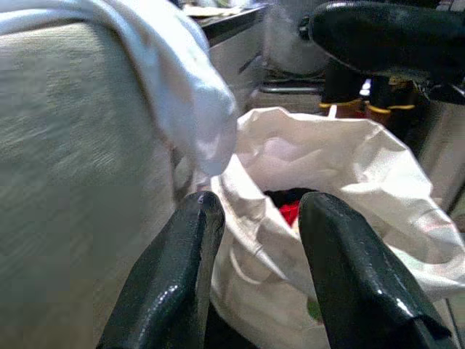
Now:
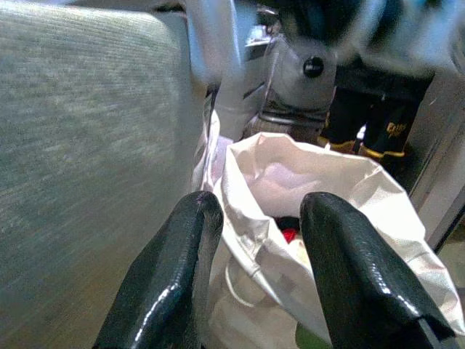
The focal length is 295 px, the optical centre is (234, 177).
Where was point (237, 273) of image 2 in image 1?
[241, 253]
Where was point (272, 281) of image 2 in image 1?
[275, 258]
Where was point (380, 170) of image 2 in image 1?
[380, 130]
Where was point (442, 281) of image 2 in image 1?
[451, 235]
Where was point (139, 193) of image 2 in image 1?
[104, 203]
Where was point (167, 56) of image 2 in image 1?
[109, 62]
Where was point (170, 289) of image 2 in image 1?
on the gripper
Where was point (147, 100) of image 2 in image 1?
[90, 112]
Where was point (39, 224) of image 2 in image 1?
out of view
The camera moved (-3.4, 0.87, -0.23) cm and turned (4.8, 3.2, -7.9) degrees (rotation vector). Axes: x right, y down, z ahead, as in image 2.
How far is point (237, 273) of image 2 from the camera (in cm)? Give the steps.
In image 1: (241, 253)
Lens distortion: small
With the camera's turn undone = (241, 253) rotated by (-4.8, -3.2, 7.9) degrees = (212, 279)
Parallax in x = 212 − 237 = -25 px
Pixels from centre = 212 − 234 = -22 px
Depth = (focal length × move right − pixels from centre × move ahead) ÷ parallax = (295 × (-3.4) − (-22) × (-0.23)) ÷ (-25) = (-1003 − 5.06) ÷ (-25) = -1008.06 ÷ (-25) = 40.3 cm
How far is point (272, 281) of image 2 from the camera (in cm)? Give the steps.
In image 1: (275, 258)
Lens distortion: small
With the camera's turn undone = (275, 258) rotated by (-4.8, -3.2, 7.9) degrees = (246, 289)
Parallax in x = 246 − 272 = -26 px
Pixels from centre = 246 − 234 = 12 px
Depth = (focal length × move right − pixels from centre × move ahead) ÷ parallax = (295 × (-3.4) − 12 × (-0.23)) ÷ (-26) = (-1003 − (-2.76)) ÷ (-26) = -1000.24 ÷ (-26) = 38.5 cm
